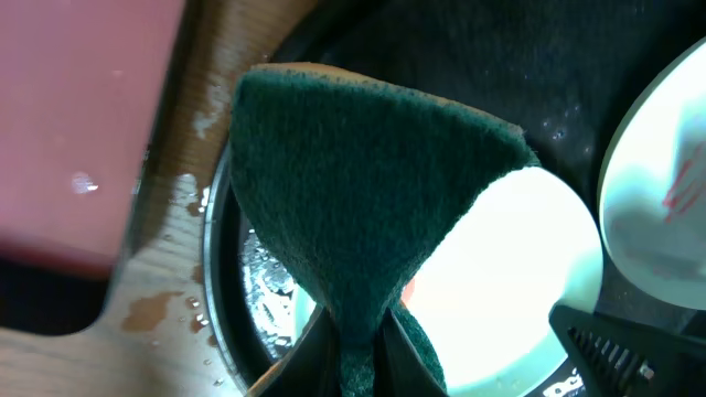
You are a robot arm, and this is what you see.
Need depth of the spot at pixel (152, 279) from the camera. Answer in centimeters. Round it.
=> 20
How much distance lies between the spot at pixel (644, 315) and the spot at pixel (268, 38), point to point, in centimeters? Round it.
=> 31
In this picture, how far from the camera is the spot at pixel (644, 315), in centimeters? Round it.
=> 26
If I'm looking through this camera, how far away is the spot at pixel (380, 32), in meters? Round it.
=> 0.17
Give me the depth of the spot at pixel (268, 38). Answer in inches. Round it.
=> 7
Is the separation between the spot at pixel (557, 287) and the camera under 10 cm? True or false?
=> False.
